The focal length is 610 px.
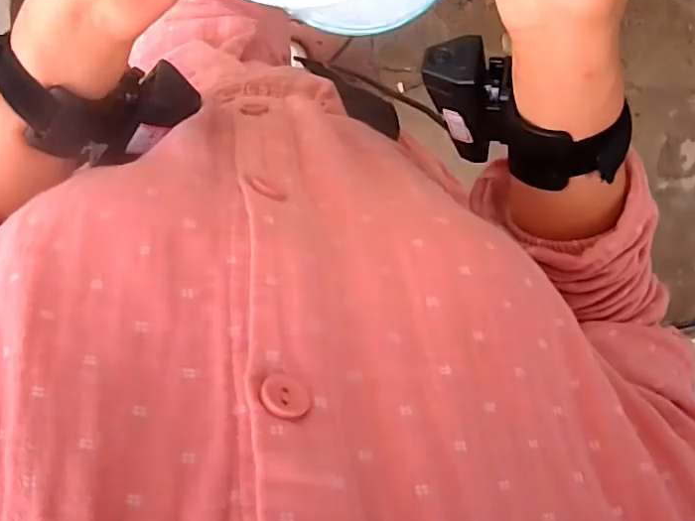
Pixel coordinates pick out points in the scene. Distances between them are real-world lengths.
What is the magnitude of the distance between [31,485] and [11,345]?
47 millimetres

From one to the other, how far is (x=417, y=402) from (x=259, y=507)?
0.196 ft

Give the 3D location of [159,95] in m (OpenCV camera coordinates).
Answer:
(-0.092, -0.078, 0.280)

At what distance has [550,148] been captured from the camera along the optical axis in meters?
0.27

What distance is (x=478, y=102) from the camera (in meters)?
0.29

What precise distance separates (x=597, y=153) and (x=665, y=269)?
5.034ft

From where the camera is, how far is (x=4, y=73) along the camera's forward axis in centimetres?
23.7

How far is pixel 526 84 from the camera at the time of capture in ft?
0.84

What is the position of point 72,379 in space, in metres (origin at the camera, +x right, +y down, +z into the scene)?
(-0.079, 0.038, 0.164)

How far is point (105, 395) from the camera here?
16.5 centimetres

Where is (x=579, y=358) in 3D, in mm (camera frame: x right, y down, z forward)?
(89, 41, 226)

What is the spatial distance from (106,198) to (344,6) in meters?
0.12

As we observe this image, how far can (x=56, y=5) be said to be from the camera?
0.22 meters

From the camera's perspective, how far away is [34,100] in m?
0.24

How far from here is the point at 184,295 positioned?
193 millimetres

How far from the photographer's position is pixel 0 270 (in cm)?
18.8
